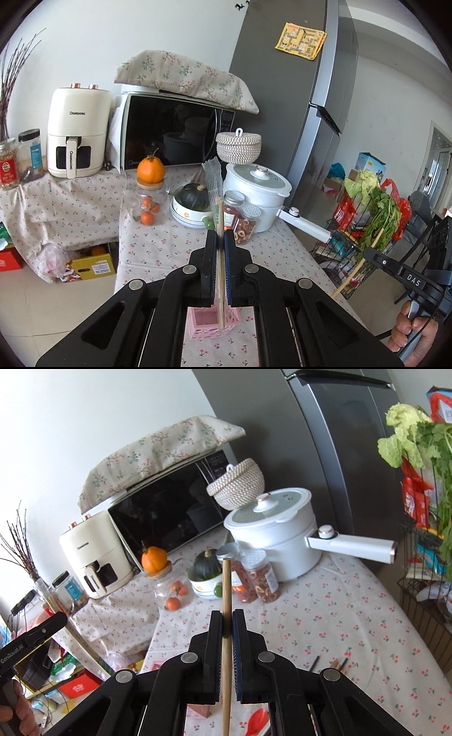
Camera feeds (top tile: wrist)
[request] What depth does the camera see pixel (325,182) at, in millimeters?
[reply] That's 2495 mm.
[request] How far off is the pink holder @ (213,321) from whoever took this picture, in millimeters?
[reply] It's about 284 mm away.
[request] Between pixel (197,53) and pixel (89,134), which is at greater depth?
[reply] Pixel (197,53) lies farther out.
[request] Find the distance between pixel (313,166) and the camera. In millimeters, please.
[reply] The camera is 825 mm from pixel (313,166).
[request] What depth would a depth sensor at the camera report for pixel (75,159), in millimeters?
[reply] 361 mm or so.
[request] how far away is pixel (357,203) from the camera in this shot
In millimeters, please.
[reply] Close to 485 mm.
